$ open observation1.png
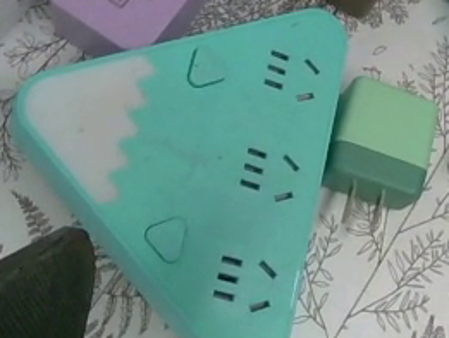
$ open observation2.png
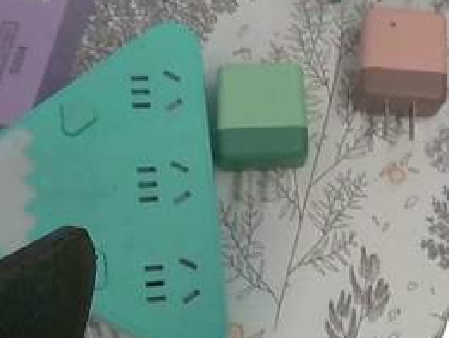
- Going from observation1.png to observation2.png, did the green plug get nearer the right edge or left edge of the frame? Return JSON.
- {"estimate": "left edge"}
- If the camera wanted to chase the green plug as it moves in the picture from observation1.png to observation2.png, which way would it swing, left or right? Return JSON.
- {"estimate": "left"}
